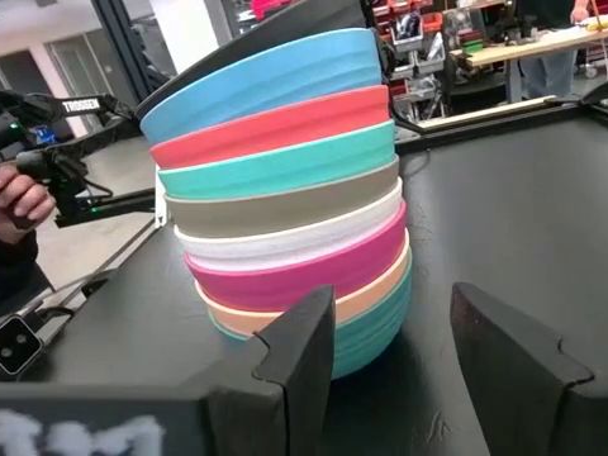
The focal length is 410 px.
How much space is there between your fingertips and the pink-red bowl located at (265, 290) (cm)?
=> roughly 11.9 centimetres
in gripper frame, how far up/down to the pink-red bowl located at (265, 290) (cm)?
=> down: 4.9 centimetres
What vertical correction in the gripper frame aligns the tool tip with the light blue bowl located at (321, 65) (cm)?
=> up: 6.1 centimetres
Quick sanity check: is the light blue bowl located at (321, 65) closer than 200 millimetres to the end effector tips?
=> yes
